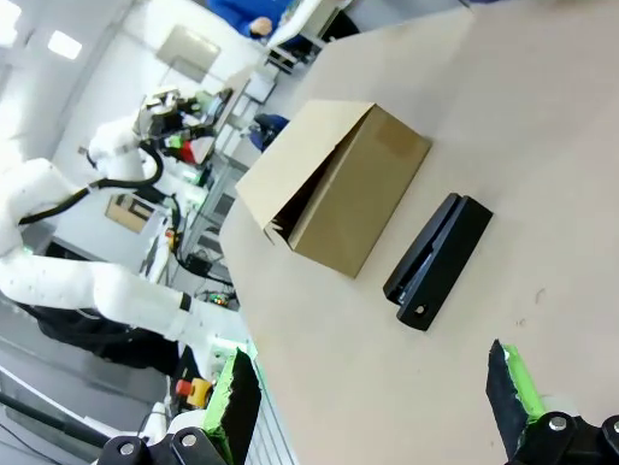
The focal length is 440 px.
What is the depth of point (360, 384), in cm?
41.5
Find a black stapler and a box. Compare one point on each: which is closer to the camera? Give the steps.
Black stapler: pixel (420, 283), depth ≈ 36.2 cm
Box: pixel (328, 184), depth ≈ 46.6 cm
Comparison: 36.2 < 46.6
Closer: black stapler
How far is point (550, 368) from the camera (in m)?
0.265
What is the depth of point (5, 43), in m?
2.137
